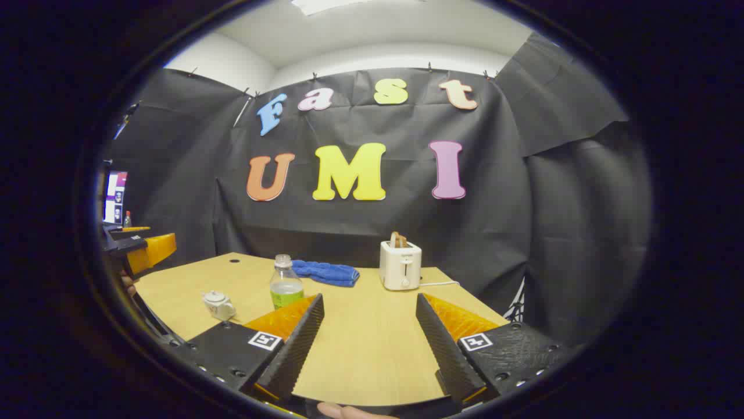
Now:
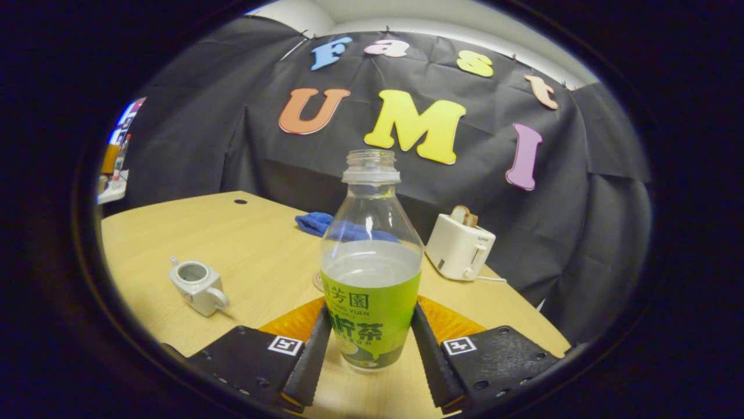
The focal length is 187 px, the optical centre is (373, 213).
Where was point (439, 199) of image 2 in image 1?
[380, 230]
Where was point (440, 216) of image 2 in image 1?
[381, 244]
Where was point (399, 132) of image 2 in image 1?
[337, 184]
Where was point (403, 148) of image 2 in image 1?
[343, 196]
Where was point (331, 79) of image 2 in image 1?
[277, 143]
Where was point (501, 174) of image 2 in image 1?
[428, 194]
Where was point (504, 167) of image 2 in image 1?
[430, 186]
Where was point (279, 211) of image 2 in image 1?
[265, 264]
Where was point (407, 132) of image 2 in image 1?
[342, 183]
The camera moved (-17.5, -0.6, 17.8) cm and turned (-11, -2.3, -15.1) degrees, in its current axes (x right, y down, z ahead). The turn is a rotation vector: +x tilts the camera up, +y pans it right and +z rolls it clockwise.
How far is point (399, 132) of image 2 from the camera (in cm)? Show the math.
Same point in image 1: (337, 184)
Lens distortion: too large to triangulate
Depth by eye: about 66.5 cm
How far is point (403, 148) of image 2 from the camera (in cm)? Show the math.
Same point in image 1: (343, 196)
Lens distortion: too large to triangulate
Depth by eye: about 66.6 cm
